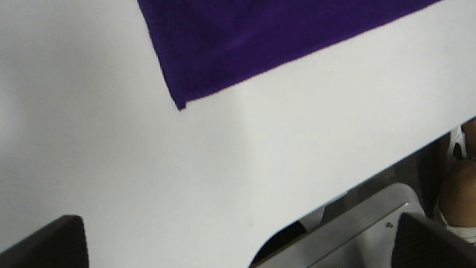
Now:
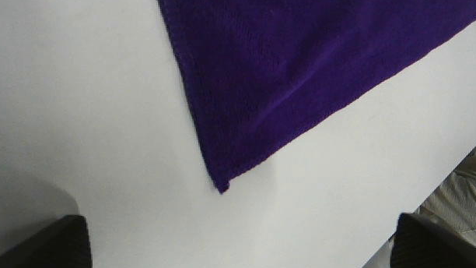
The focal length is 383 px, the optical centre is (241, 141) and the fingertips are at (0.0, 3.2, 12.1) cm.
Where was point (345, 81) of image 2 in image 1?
[296, 38]
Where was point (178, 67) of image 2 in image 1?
[143, 18]
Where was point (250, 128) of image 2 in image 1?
[202, 66]
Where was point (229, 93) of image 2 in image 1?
[183, 39]
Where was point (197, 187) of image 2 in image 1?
[161, 104]
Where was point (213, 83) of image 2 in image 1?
[170, 30]
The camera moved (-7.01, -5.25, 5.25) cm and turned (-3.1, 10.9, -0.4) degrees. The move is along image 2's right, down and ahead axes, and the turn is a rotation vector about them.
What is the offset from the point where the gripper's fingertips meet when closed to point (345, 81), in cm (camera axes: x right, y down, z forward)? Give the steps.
Same point in image 1: (296, 38)
Lens distortion: small
Corrected for the turn = (296, 38) rotated by (3.1, -10.9, 0.4) degrees = (224, 17)
Disparity in x = 224 - 345 = -121 px
Pixels from centre = 224 - 241 = -17 px
Depth = (focal length * move right - pixels from centre * move ahead) / disparity = (383 * (-7.01) - (-17) * 5.25) / (-121) = (-2684.83 - (-89.25)) / (-121) = -2595.58 / (-121) = 21.5 cm
Right of the camera = (x - centre x) * depth / focal length = (345 - 241) * 21.5 / 383 = 5.8 cm
Down from the camera = (y - centre y) * depth / focal length = (81 - 141) * 21.5 / 383 = -3.4 cm
From the fingertips = (right, down, depth) - fingertips = (5.8, -3.4, 21.5) - (0.0, 3.2, 12.1) = (5.8, -6.6, 9.4) cm
Between the fingers? no
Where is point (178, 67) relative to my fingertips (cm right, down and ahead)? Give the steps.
Same point in image 1: (143, 18)
Lens distortion: small
Corrected for the turn = (143, 18) rotated by (3.1, -10.9, 0.4) degrees = (58, -16)
Disparity in x = 58 - 178 = -120 px
Pixels from centre = 58 - 241 = -183 px
Depth = (focal length * move right - pixels from centre * move ahead) / disparity = (383 * (-7.01) - (-183) * 5.25) / (-120) = (-2684.83 - (-960.75)) / (-120) = -1724.08 / (-120) = 14.4 cm
Right of the camera = (x - centre x) * depth / focal length = (178 - 241) * 14.4 / 383 = -2.4 cm
Down from the camera = (y - centre y) * depth / focal length = (67 - 141) * 14.4 / 383 = -2.8 cm
From the fingertips = (right, down, depth) - fingertips = (-2.4, -2.8, 14.4) - (0.0, 3.2, 12.1) = (-2.4, -6.0, 2.3) cm
Between the fingers? no
